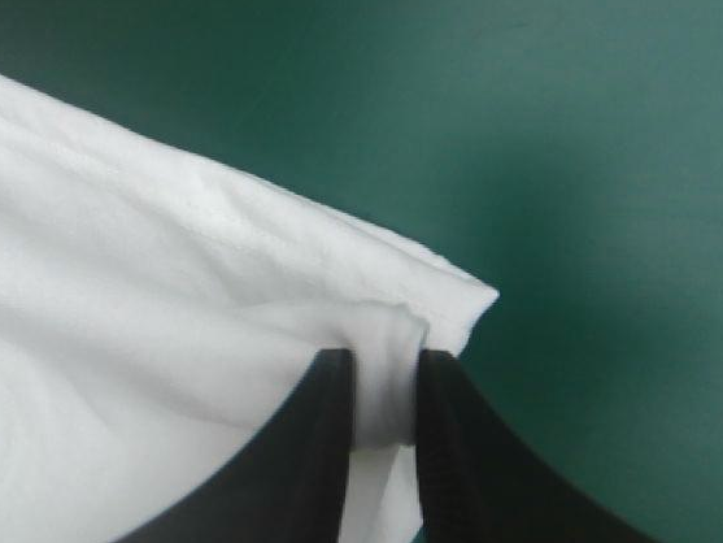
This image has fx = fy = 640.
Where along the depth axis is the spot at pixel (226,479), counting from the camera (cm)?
8 centimetres

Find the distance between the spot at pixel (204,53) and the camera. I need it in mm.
174 millimetres

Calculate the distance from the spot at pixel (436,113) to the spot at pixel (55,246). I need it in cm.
10 centimetres

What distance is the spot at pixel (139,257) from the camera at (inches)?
6 inches

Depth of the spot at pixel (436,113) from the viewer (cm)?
16 centimetres

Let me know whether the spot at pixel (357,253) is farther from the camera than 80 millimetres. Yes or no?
Yes

